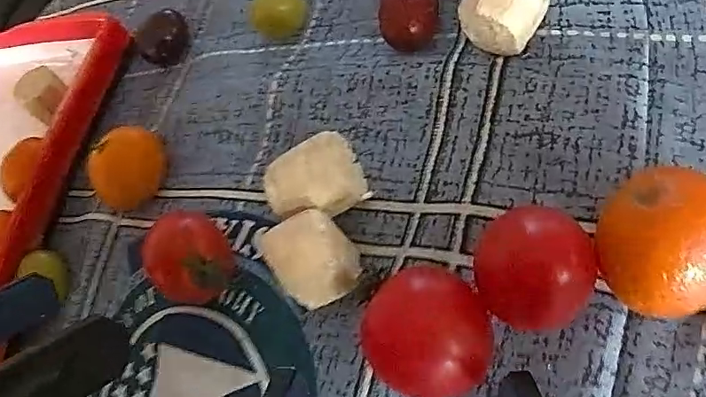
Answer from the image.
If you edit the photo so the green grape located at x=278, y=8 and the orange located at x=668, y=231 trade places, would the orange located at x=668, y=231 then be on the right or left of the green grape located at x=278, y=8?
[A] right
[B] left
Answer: B
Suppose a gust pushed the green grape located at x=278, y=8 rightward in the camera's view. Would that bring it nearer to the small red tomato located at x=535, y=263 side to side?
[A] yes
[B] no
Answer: A
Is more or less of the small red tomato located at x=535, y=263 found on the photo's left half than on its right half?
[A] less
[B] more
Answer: A
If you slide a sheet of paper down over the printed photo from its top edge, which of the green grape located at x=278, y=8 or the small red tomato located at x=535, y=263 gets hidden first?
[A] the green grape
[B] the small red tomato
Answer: A
